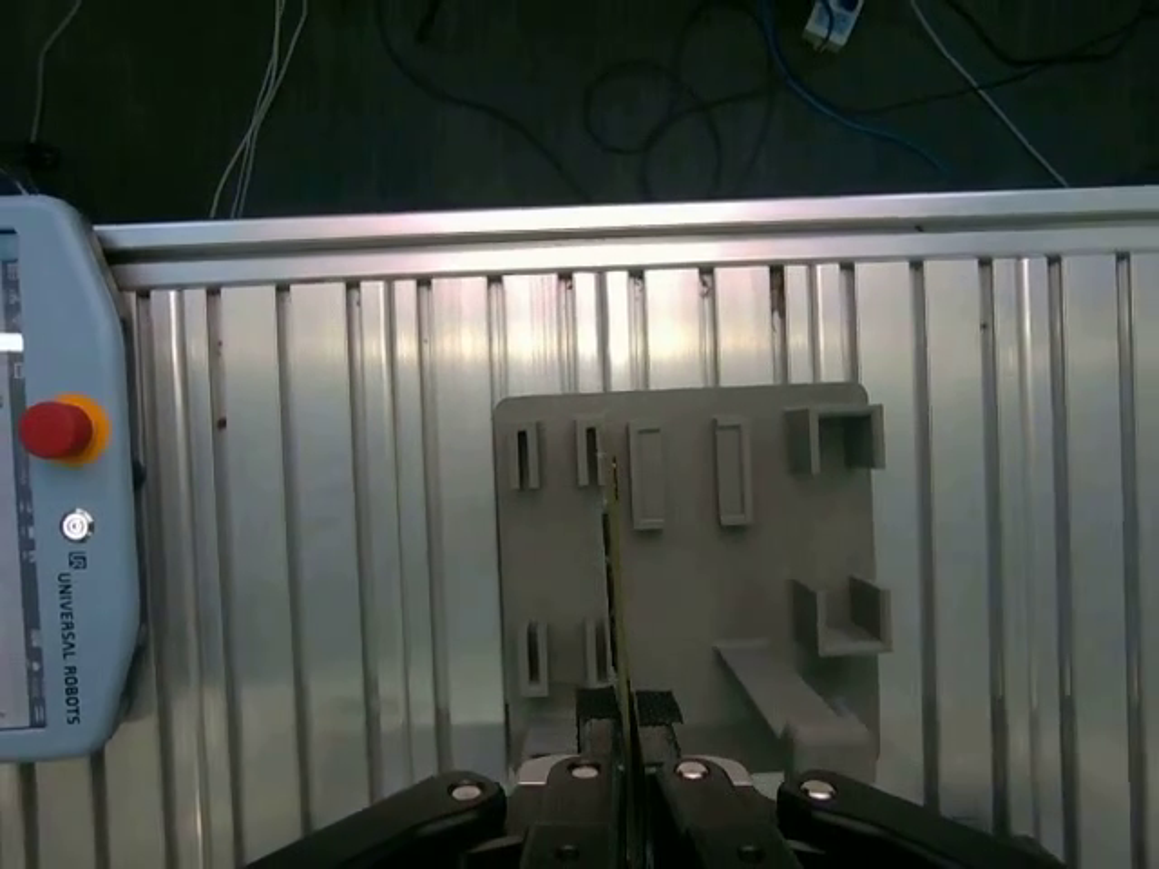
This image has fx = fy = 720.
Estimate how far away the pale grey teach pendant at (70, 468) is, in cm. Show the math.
Actual span ~ 28.9 cm
Edges: (70, 207), (70, 757)
Apparent span = 757 - 207 = 550 px
Depth = focal length * actual span / apparent span = 720 * 28.9 / 550 = 37.8 cm
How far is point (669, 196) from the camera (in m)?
1.257
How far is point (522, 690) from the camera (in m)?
0.375
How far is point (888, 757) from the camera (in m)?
0.405
